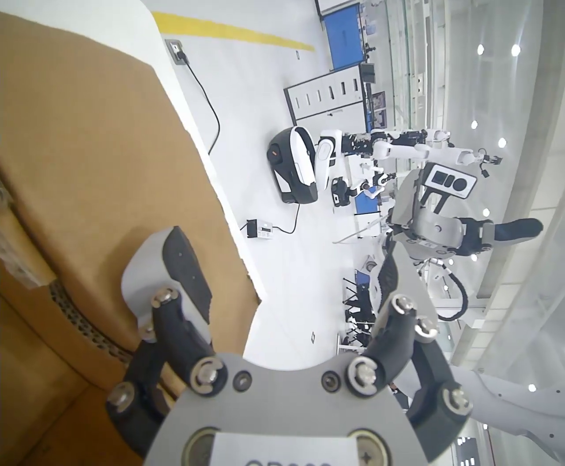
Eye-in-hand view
Point (311, 81) sits two hundred twenty-four centimetres from the camera.
Point (416, 253) has a depth from the camera of twenty-eight centimetres.
The depth of point (309, 159) is two hundred centimetres.
In the real scene, point (260, 13) and point (166, 331) are separated by two hundred eighty-nine centimetres, point to point.
Point (260, 13) lies at roughly one hundred ninety-four centimetres from the camera.
Judging by eye, point (166, 331) is seven centimetres from the camera.
The straight-line distance between point (416, 253) and point (324, 24) is five hundred seventy centimetres.
The real-world distance between point (311, 81) and point (309, 159) is approximately ninety-eight centimetres.
